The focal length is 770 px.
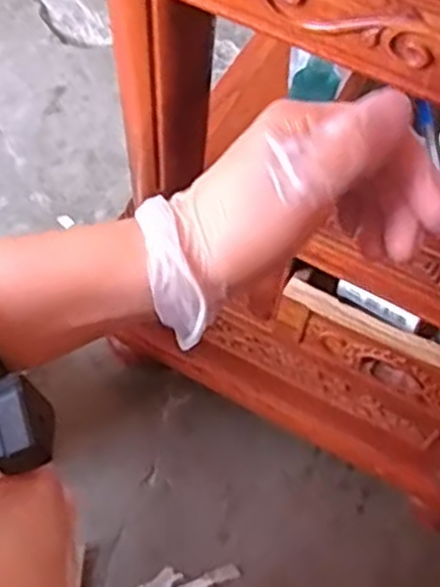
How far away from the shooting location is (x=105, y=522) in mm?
874

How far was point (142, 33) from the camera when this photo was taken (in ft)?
1.60

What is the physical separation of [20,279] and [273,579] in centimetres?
63.8

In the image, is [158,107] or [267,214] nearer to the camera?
[267,214]

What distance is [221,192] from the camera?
31.6 cm

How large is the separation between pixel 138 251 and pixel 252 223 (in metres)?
0.05

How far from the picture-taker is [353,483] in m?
0.90

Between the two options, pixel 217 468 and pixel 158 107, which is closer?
pixel 158 107

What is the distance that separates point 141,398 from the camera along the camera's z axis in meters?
0.94

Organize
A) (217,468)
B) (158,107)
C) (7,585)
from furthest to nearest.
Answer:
(217,468), (158,107), (7,585)

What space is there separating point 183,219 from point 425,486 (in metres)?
0.59

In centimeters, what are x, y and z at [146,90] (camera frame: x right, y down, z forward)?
(-5.2, -14.4, 53.1)

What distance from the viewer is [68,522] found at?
0.33 meters

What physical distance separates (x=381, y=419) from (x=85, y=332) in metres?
0.51

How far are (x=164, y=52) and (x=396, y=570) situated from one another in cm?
62.4

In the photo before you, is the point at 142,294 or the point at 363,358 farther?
the point at 363,358

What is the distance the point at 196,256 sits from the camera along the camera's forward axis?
311mm

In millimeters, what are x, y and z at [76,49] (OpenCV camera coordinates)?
(-229, -388, 1190)

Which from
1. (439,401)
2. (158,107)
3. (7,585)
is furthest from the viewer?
(439,401)

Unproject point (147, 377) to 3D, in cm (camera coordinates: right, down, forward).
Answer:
(-8.7, 9.8, 95.1)

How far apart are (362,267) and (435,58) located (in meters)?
0.27

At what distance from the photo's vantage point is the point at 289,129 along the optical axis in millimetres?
314

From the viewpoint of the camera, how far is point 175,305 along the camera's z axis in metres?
0.32
